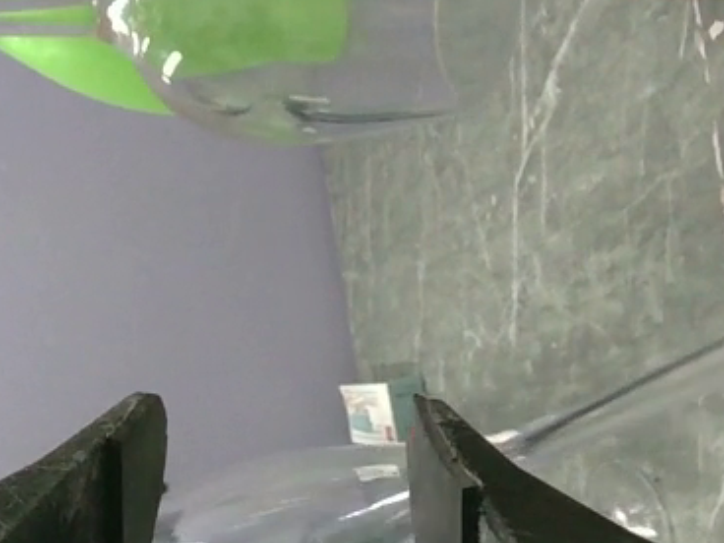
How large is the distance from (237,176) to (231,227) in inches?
1.99

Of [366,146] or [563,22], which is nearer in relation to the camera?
[563,22]

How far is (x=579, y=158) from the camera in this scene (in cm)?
46.4

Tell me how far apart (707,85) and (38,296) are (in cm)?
60.1

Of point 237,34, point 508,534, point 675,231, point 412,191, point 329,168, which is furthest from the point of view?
point 329,168

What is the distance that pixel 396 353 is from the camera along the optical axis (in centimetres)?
74.4

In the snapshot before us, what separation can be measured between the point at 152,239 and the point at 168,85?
620mm

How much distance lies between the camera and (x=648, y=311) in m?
0.43

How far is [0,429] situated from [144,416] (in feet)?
2.29

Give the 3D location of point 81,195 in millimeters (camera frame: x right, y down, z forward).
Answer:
(-262, -70, 785)

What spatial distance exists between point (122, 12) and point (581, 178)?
1.043ft

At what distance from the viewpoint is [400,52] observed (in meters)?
0.21

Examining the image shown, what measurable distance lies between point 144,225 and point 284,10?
63.5 centimetres

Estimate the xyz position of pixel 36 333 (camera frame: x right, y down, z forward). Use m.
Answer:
(-0.299, 0.057, 0.764)

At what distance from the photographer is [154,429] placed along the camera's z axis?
0.429ft

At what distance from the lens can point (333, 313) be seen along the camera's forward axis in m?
0.86

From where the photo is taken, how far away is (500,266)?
1.829ft

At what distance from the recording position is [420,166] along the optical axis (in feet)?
2.12

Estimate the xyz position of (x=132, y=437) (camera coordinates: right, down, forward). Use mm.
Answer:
(-32, 23, 117)

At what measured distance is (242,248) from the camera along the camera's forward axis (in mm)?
833

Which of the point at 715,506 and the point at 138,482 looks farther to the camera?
the point at 715,506

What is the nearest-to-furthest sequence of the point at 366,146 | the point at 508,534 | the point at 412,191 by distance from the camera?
the point at 508,534 → the point at 412,191 → the point at 366,146
